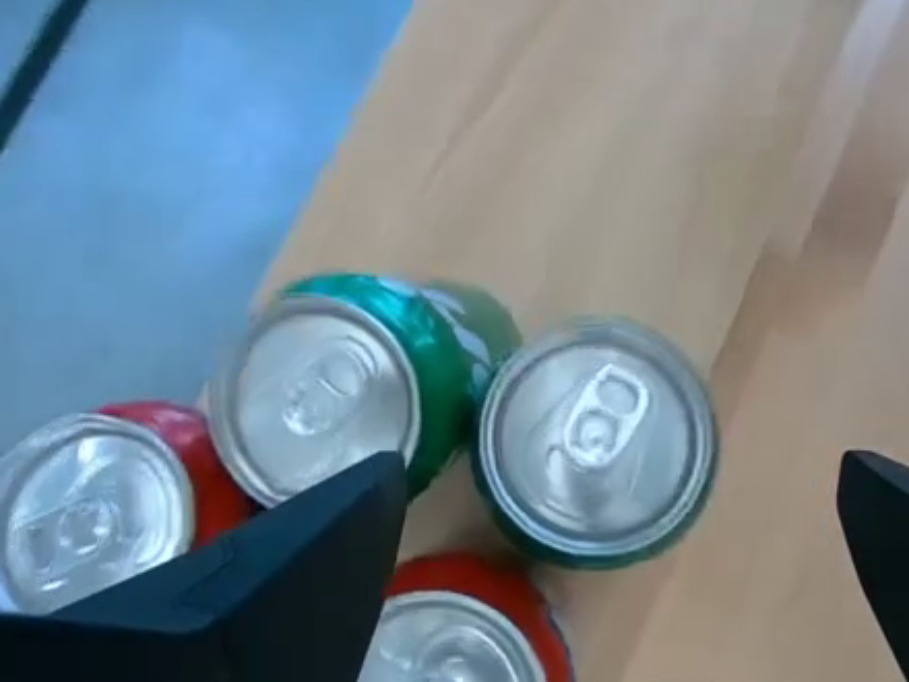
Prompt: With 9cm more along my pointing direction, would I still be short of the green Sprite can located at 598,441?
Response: No

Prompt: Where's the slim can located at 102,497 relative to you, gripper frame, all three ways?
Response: Should be 12.2cm left, 3.2cm down and 4.6cm forward.

